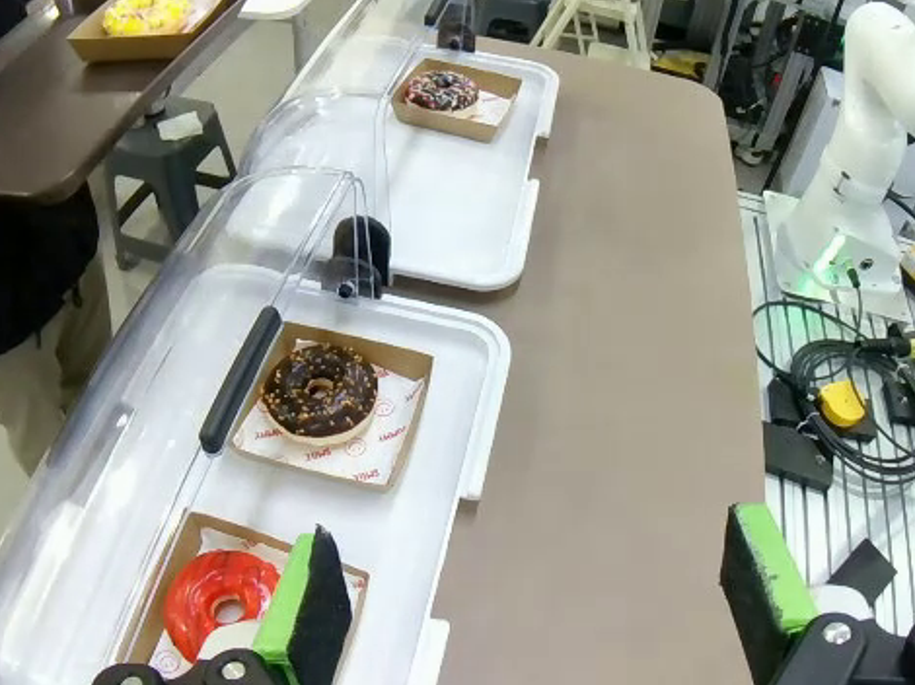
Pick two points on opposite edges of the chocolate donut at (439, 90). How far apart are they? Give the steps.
True size: about 8.9 cm
Edges: (407, 90), (477, 90)
Apparent size = 477 - 407 = 70 px
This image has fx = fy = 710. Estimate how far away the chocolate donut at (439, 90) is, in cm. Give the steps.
Depth = focal length * true size / apparent size = 710 * 8.9 / 70 = 90.3 cm
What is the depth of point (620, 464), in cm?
58.1
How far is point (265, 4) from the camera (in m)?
1.147
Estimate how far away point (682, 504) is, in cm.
55.9
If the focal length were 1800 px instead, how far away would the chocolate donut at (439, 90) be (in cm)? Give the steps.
Depth = focal length * true size / apparent size = 1800 * 8.9 / 70 = 228.9 cm
